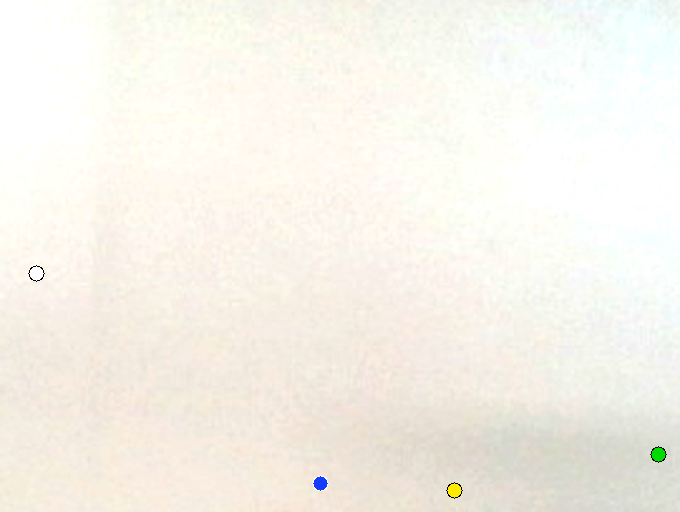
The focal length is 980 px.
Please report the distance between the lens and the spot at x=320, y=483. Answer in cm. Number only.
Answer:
56.9
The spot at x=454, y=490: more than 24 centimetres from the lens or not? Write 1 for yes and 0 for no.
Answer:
1
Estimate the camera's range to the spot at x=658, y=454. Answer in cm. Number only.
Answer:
60.0
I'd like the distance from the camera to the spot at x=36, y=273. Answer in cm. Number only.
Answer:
53.5
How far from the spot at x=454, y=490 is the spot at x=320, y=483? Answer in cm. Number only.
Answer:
8.0
